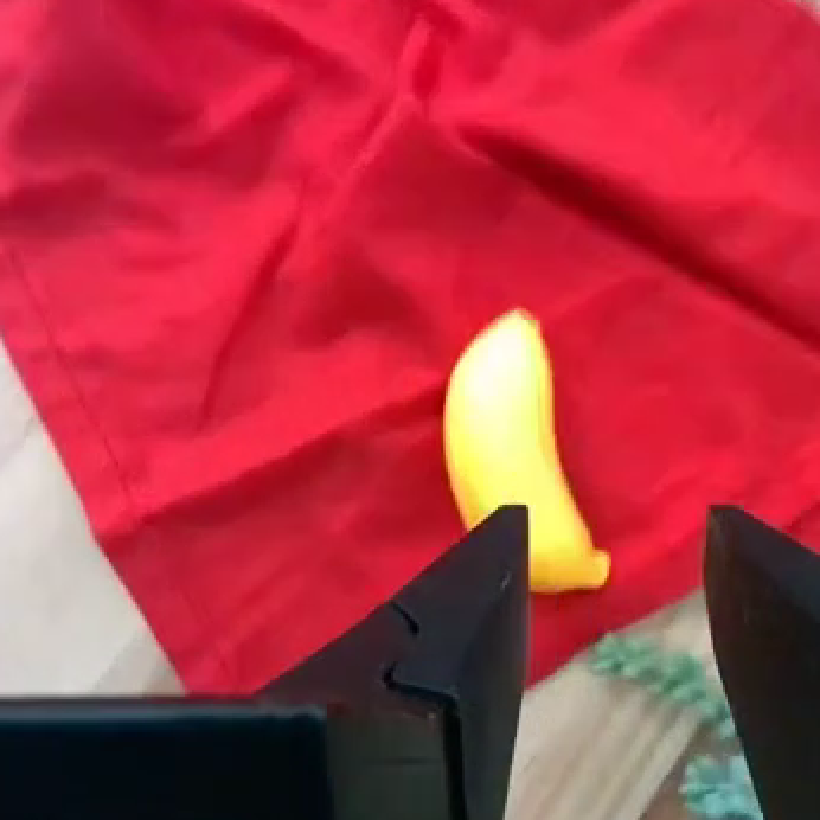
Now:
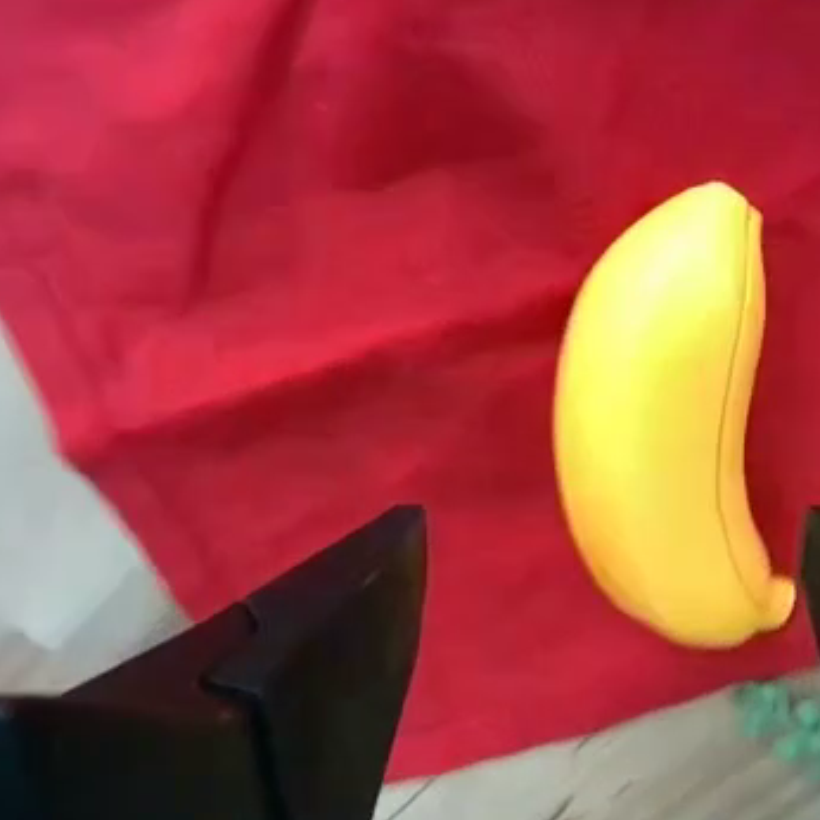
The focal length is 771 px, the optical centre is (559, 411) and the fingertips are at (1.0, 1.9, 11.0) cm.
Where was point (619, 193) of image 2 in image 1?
[459, 333]
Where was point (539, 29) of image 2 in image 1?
[416, 252]
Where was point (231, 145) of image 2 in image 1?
[235, 327]
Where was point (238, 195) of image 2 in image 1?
[236, 356]
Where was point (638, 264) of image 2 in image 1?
[484, 361]
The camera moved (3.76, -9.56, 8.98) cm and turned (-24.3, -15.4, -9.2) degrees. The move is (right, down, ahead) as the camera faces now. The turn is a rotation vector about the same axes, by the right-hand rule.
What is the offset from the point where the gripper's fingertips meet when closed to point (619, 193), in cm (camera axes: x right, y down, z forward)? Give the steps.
Match in image 1: (459, 333)
Lens distortion: small
Corrected for the turn = (459, 333) rotated by (24.3, 15.4, 9.2) degrees = (716, -37)
Disparity in y = -37 − 193 = -230 px
Pixels from centre = -37 − 411 = -448 px
Depth = (focal length × move down − pixels from centre × move ahead) ÷ disparity = (771 × (-9.56) − (-448) × 8.98) ÷ (-230) = (-7370.76 − (-4023.04)) ÷ (-230) = -3347.72 ÷ (-230) = 14.6 cm
Right of the camera = (x − centre x) × depth ÷ focal length = (619 − 559) × 14.6 ÷ 771 = 1.1 cm
Down from the camera = (y − centre y) × depth ÷ focal length = (193 − 411) × 14.6 ÷ 771 = -4.1 cm
From the fingertips = (right, down, depth) − fingertips = (1.1, -4.1, 14.6) − (1.0, 1.9, 11.0) = (0.1, -6.0, 3.6) cm
Between the fingers? no
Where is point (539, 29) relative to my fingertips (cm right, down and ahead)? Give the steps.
Match in image 1: (416, 252)
Lens distortion: small
Corrected for the turn = (416, 252) rotated by (24.3, 15.4, 9.2) degrees = (683, -153)
Disparity in y = -153 − 29 = -182 px
Pixels from centre = -153 − 411 = -564 px
Depth = (focal length × move down − pixels from centre × move ahead) ÷ disparity = (771 × (-9.56) − (-564) × 8.98) ÷ (-182) = (-7370.76 − (-5064.72)) ÷ (-182) = -2306.04 ÷ (-182) = 12.7 cm
Right of the camera = (x − centre x) × depth ÷ focal length = (539 − 559) × 12.7 ÷ 771 = -0.3 cm
Down from the camera = (y − centre y) × depth ÷ focal length = (29 − 411) × 12.7 ÷ 771 = -6.3 cm
From the fingertips = (right, down, depth) − fingertips = (-0.3, -6.3, 12.7) − (1.0, 1.9, 11.0) = (-1.3, -8.2, 1.7) cm
Between the fingers? no
